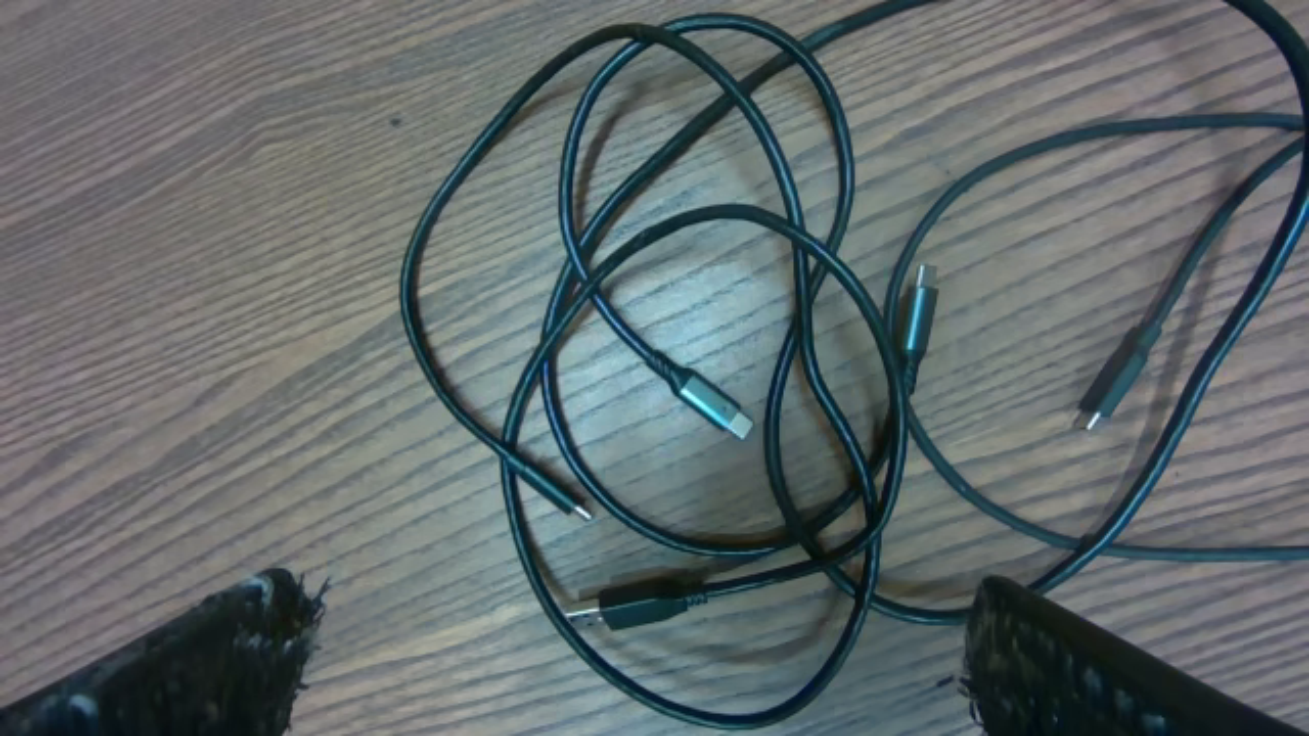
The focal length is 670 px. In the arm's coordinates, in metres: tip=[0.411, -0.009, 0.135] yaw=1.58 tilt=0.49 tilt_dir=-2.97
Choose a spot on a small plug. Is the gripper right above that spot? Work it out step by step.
Small plug: pixel (1119, 371)
Going straight down, the gripper lands at: (685, 483)
Error right in the image ≈ 0.143 m
Error up in the image ≈ 0.040 m
Image right, in the arm's axes = (cos(yaw), sin(yaw)) = (cos(1.58), sin(1.58)) = (-0.009, 1.000)
Image up, in the arm's axes = (-sin(yaw), cos(yaw)) = (-1.000, -0.009)
Move = error right · image right + error up · image up = 0.143 · (-0.009, 1.000) + 0.040 · (-1.000, -0.009) = (-0.041, 0.143) m
Goal = tip + move = (0.411, -0.009) + (-0.041, 0.143) = (0.370, 0.134) m
Length of the move = √((-0.041)² + 0.143²) = 0.149 m
Lined up (within 0.02 m)? 0.149 ≥ 0.02, so no
